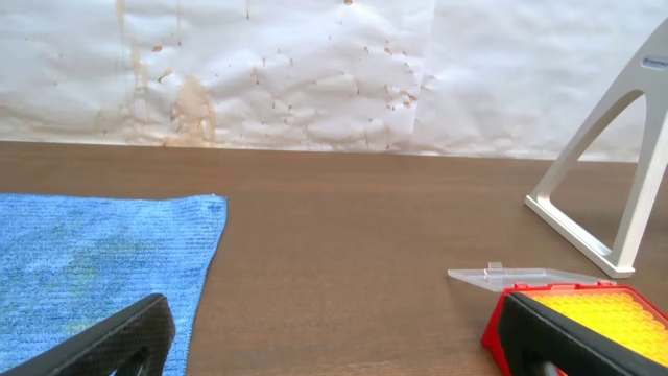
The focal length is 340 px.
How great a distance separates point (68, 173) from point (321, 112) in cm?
39.4

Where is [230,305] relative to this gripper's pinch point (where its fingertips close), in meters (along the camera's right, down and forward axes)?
(-0.089, 0.070, 0.212)

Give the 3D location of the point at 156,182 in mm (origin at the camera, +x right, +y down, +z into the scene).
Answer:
(-243, -10, 479)

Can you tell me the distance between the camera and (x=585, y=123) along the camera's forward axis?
1.409ft

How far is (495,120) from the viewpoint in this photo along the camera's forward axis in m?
0.65

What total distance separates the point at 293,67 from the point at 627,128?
699mm

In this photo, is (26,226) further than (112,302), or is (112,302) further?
(26,226)

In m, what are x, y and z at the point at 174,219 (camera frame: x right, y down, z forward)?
(-0.181, 0.036, 0.402)

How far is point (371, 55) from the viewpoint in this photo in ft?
1.85

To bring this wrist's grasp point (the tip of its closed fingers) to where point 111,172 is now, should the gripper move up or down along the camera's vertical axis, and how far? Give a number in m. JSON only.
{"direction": "up", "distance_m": 0.060}

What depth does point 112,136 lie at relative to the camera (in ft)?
1.85

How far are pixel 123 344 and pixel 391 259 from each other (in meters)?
0.33

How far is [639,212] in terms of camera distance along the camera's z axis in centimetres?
36.5

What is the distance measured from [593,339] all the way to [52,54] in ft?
2.20

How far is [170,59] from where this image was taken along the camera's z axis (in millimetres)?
525

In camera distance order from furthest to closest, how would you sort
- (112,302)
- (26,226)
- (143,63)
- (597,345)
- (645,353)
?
(143,63), (26,226), (112,302), (645,353), (597,345)

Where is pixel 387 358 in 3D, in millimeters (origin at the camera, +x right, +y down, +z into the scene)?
(50, 139, 277)

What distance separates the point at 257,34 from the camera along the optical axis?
0.53m

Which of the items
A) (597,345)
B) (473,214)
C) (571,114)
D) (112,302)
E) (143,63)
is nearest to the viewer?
(597,345)

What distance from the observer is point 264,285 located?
0.33m

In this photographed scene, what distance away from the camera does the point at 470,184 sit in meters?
0.57

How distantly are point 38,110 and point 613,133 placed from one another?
1.06 m

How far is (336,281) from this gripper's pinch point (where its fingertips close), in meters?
0.26

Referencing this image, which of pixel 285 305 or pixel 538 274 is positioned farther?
pixel 538 274

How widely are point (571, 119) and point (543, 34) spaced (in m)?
0.19

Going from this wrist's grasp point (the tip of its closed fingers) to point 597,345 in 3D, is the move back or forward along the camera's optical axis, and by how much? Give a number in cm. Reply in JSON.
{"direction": "back", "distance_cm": 3.2}

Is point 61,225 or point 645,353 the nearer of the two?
point 645,353
